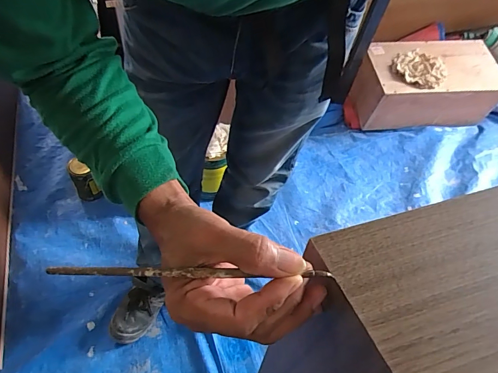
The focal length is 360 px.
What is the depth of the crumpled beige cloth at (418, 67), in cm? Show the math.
Edge pixels: (392, 59), (446, 78)
Physical span parallel to the image plane ~ 21.4 cm
Apparent span = sqrt((446 - 392)**2 + (78 - 59)**2) = 57 px
Depth = focal length * physical span / apparent span = 360 * 21.4 / 57 = 135.2 cm
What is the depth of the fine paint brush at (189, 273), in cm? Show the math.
Edge pixels: (46, 273), (331, 273)
Physical span parallel to the image plane ~ 19.6 cm
Apparent span = 331 - 46 = 285 px
Depth = focal length * physical span / apparent span = 360 * 19.6 / 285 = 24.8 cm
